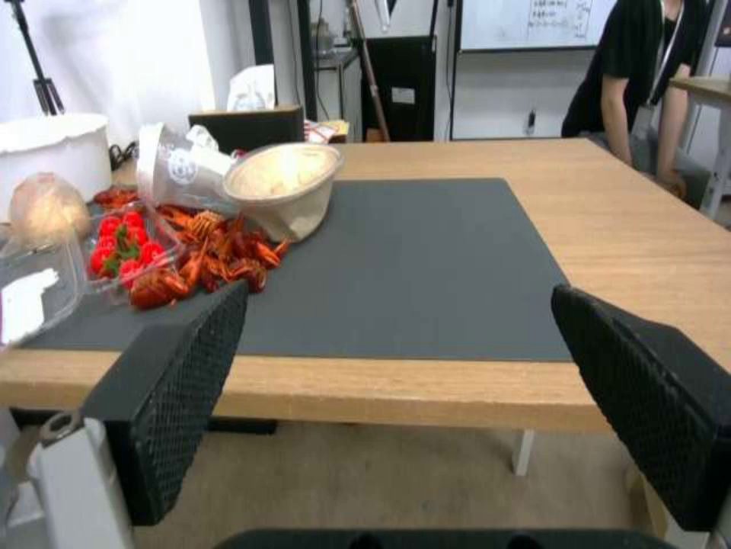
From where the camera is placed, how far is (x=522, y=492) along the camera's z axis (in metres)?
1.048

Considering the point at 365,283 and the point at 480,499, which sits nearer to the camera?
the point at 365,283

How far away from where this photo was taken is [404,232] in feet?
1.573

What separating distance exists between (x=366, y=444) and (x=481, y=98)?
7.454ft

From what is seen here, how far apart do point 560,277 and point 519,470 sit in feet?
2.844

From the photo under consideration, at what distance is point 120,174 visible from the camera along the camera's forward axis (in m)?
0.759

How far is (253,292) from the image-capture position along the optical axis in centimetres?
39.2

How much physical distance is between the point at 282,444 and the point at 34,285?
884 mm

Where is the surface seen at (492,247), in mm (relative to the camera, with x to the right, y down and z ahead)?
(148, -27, 433)

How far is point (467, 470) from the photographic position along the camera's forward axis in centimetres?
111.0

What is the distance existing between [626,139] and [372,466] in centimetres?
147.2

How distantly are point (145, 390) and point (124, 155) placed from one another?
3.015 ft

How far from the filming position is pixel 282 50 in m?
1.378

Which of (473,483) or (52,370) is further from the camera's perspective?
(473,483)

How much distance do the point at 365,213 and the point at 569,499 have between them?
917 mm

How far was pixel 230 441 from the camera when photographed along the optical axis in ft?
3.970

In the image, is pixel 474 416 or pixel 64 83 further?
pixel 64 83

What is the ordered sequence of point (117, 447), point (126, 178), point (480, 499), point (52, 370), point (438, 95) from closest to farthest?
point (117, 447) < point (52, 370) < point (126, 178) < point (480, 499) < point (438, 95)

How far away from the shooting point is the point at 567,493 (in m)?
1.036

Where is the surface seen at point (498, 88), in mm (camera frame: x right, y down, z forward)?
(977, -1054, 2715)

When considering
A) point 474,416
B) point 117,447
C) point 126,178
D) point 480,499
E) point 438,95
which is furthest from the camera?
point 438,95

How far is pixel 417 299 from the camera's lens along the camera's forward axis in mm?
363

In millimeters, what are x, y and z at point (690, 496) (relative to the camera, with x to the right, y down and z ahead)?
(64, 32, 73)
